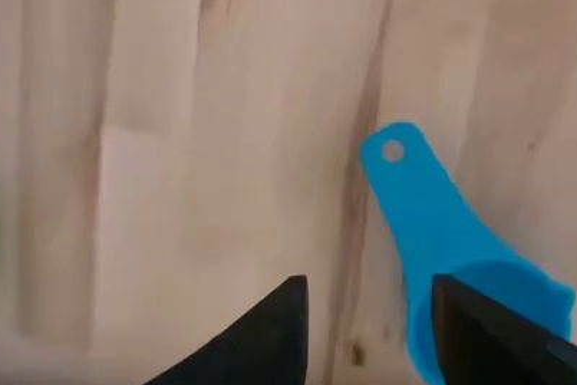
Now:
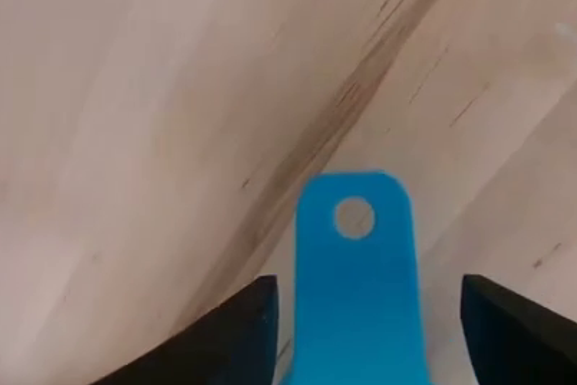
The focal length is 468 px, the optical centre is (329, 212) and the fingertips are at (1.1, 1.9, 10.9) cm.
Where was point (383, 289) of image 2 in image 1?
[426, 189]
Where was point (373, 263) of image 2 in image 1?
[413, 174]
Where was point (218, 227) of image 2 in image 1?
[330, 213]
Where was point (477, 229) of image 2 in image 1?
[478, 138]
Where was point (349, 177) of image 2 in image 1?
[382, 131]
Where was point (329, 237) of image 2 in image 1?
[384, 165]
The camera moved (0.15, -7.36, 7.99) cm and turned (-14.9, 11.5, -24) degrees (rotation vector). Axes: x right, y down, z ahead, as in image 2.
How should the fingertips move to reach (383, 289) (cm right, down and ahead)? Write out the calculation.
In image 1: (426, 189)
Lens distortion: small
With the camera's turn undone = (426, 189) rotated by (14.9, -11.5, 24) degrees = (361, 91)
Disparity in y = 91 - 289 = -198 px
Pixels from centre = 91 - 212 = -121 px
Depth = (focal length * move down - pixels from centre * move ahead) / disparity = (468 * (-7.36) - (-121) * 7.99) / (-198) = (-3444.48 - (-966.79)) / (-198) = -2477.69 / (-198) = 12.5 cm
Right of the camera = (x - centre x) * depth / focal length = (383 - 329) * 12.5 / 468 = 1.4 cm
Down from the camera = (y - centre y) * depth / focal length = (289 - 212) * 12.5 / 468 = 2.1 cm
Offset = (right, down, depth) - fingertips = (1.4, 2.1, 12.5) - (1.1, 1.9, 10.9) = (0.3, 0.2, 1.6) cm
Between the fingers? maybe
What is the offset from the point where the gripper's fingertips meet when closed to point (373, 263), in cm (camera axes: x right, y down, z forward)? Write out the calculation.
In image 1: (413, 174)
Lens distortion: small
With the camera's turn undone = (413, 174) rotated by (14.9, -11.5, 24) degrees = (356, 71)
Disparity in y = 71 - 263 = -192 px
Pixels from centre = 71 - 212 = -141 px
Depth = (focal length * move down - pixels from centre * move ahead) / disparity = (468 * (-7.36) - (-141) * 7.99) / (-192) = (-3444.48 - (-1126.59)) / (-192) = -2317.89 / (-192) = 12.1 cm
Right of the camera = (x - centre x) * depth / focal length = (373 - 329) * 12.1 / 468 = 1.1 cm
Down from the camera = (y - centre y) * depth / focal length = (263 - 212) * 12.1 / 468 = 1.3 cm
Offset = (right, down, depth) - fingertips = (1.1, 1.3, 12.1) - (1.1, 1.9, 10.9) = (0.0, -0.6, 1.2) cm
Between the fingers? maybe
